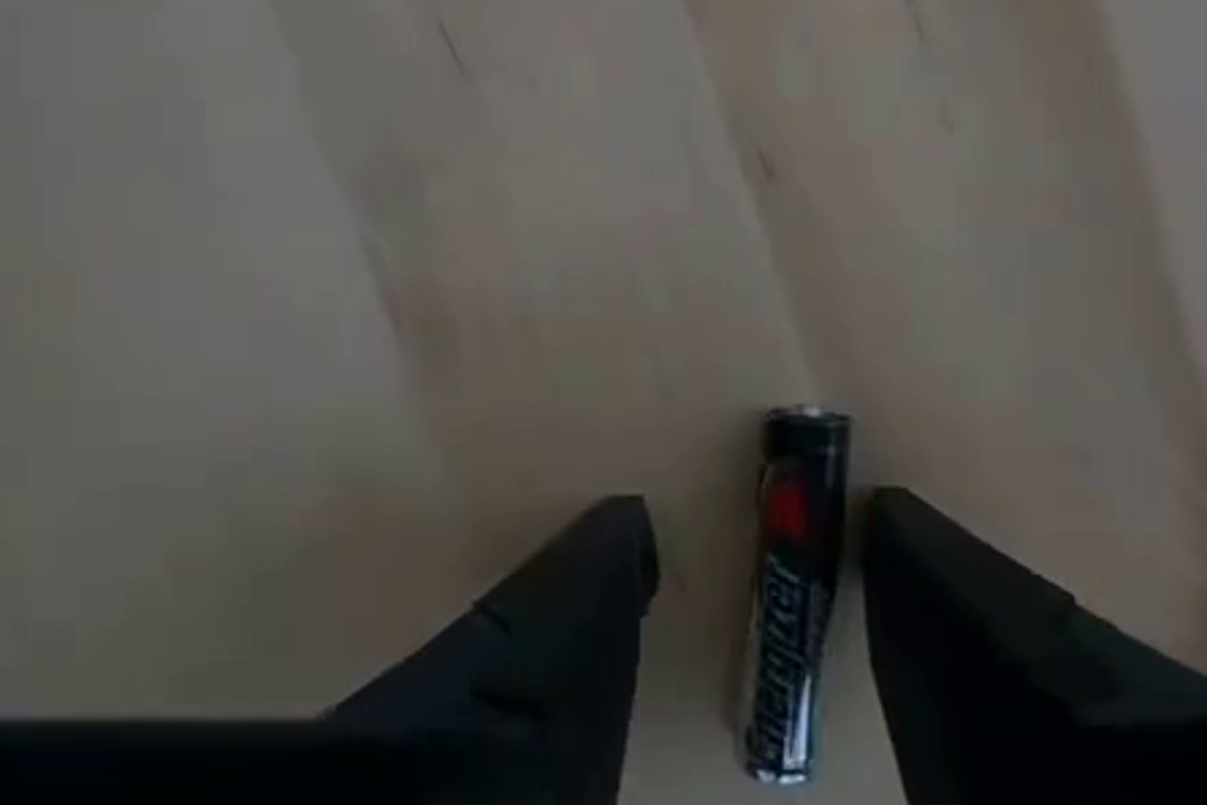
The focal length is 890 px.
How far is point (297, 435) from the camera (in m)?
0.091
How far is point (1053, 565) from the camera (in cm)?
9.7
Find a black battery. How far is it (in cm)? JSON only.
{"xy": [796, 592], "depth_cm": 9.1}
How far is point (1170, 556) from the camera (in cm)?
9.7
